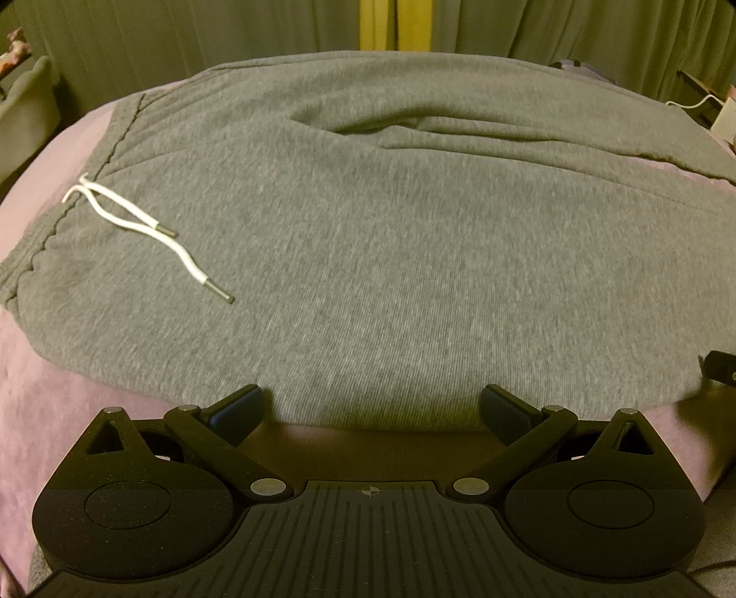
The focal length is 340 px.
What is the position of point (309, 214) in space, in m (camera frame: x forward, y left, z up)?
(0.214, 0.040, 0.063)

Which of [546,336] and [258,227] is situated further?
[258,227]

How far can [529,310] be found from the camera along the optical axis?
18.2 cm

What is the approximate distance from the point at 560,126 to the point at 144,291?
401mm

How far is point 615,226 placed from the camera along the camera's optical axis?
0.213 m

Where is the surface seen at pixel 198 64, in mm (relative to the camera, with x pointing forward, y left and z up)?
(930, 658, 944)

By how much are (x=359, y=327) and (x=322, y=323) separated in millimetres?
20

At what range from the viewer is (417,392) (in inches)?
6.37

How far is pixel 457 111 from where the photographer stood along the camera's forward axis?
267mm

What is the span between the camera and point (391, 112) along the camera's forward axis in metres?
0.246

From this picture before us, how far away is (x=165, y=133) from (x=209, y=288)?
0.211 meters

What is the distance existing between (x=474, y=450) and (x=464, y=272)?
0.099m

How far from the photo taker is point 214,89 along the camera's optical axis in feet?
1.062

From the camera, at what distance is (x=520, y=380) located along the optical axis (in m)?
0.163

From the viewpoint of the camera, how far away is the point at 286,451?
0.153 m

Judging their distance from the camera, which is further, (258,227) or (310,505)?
(258,227)

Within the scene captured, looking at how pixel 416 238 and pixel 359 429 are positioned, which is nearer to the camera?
pixel 359 429

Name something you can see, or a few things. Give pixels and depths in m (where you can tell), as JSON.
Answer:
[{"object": "bed", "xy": [27, 414]}, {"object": "pants", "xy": [368, 257], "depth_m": 0.198}]
